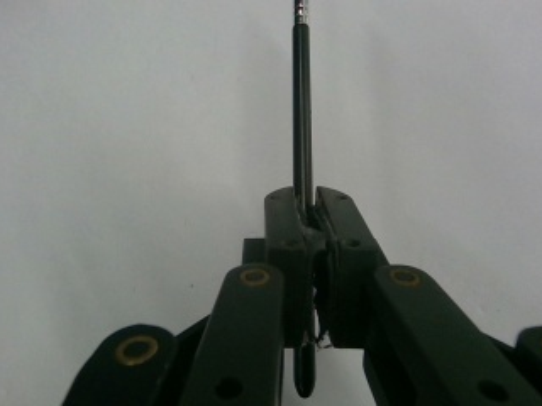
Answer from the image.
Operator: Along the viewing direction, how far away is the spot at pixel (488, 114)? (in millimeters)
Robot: 161 millimeters
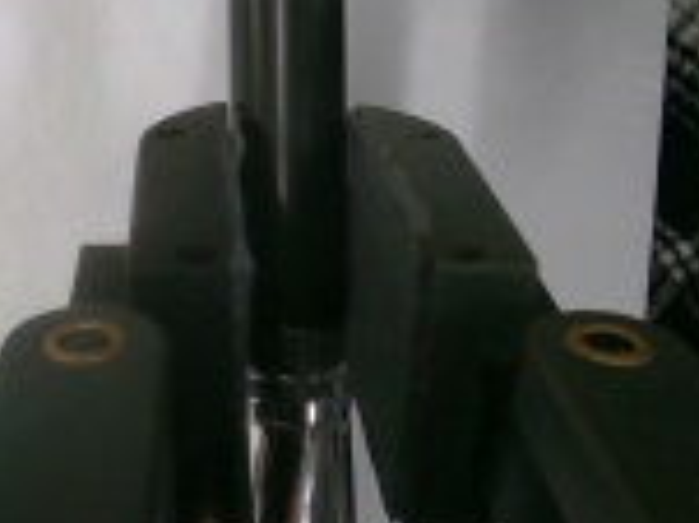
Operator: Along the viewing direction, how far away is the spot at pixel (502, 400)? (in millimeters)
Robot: 87 millimeters
